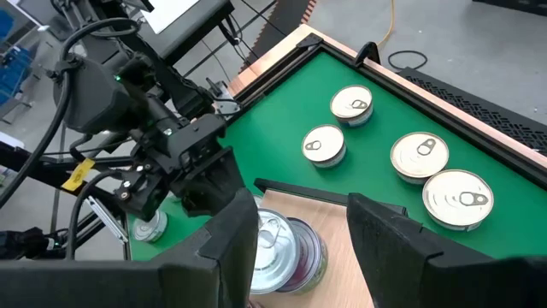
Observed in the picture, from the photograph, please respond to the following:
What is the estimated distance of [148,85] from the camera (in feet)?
1.134

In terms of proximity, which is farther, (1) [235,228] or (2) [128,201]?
(2) [128,201]

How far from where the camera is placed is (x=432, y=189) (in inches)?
16.43

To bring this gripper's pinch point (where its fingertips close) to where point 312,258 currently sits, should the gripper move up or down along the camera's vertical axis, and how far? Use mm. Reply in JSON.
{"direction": "down", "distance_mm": 91}

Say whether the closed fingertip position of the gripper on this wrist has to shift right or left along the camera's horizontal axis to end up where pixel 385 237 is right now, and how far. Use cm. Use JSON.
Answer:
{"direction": "right", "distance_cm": 1.9}

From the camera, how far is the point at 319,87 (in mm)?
709

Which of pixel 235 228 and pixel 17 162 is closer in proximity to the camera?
pixel 235 228

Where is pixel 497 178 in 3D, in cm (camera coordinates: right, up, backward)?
(33.8, -3.5, -42.2)

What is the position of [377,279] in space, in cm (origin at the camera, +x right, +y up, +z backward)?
(2.9, -3.6, -8.0)

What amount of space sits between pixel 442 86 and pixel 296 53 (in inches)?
18.47

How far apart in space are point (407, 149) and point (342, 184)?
13.3 centimetres

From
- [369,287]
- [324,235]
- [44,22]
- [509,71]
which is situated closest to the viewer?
[369,287]

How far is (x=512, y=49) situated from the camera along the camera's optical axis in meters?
1.463

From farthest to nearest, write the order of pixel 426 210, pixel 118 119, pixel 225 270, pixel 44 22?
pixel 44 22, pixel 426 210, pixel 118 119, pixel 225 270

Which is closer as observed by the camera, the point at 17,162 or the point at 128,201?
the point at 128,201

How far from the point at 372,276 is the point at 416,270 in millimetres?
25

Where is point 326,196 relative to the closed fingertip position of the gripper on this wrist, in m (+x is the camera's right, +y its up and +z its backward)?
(0.049, -0.031, -0.225)

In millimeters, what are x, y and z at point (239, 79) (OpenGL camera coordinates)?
(-119, 242, -881)

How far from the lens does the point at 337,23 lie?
7.438ft

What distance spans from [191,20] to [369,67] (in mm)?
645

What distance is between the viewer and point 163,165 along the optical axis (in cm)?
29.2

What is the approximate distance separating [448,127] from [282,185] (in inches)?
13.31

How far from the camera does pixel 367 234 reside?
86mm

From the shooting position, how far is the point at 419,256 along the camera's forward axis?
61 millimetres

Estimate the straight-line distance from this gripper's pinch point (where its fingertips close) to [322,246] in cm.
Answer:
24.1

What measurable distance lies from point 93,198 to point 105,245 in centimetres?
168.5

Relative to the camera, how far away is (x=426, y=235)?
69 mm
